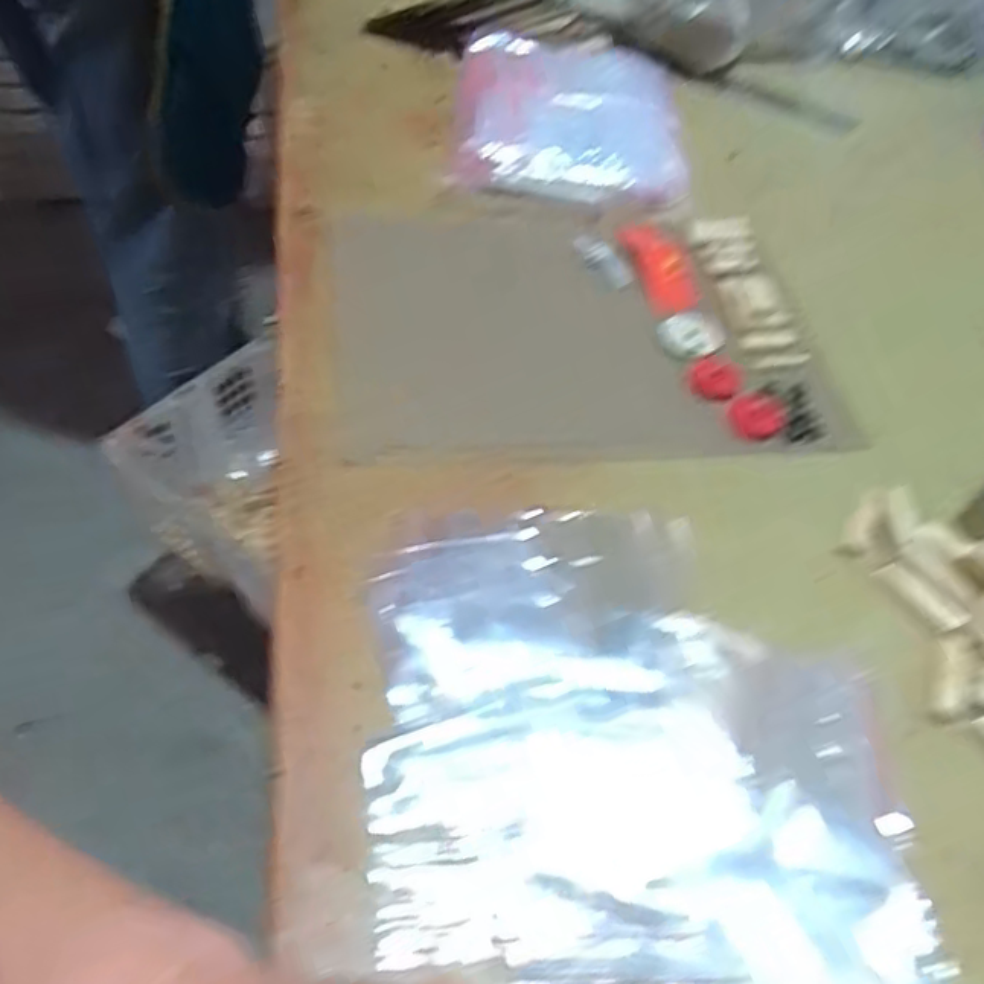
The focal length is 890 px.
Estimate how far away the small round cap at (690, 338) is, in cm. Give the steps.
Edge pixels: (657, 335), (724, 335)
Physical size ~ 4.0 cm
Apparent size = 724 - 657 = 67 px
Depth = focal length * physical size / apparent size = 890 * 4.0 / 67 = 53.1 cm
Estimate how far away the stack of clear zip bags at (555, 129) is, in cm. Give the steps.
Edge pixels: (455, 106), (680, 136)
Physical size ~ 17.0 cm
Apparent size = sqrt((680 - 455)**2 + (136 - 106)**2) = 227 px
Depth = focal length * physical size / apparent size = 890 * 17.0 / 227 = 66.7 cm
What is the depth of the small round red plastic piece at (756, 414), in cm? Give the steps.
Edge pixels: (726, 417), (786, 417)
Physical size ~ 3.4 cm
Apparent size = 786 - 726 = 60 px
Depth = focal length * physical size / apparent size = 890 * 3.4 / 60 = 50.4 cm
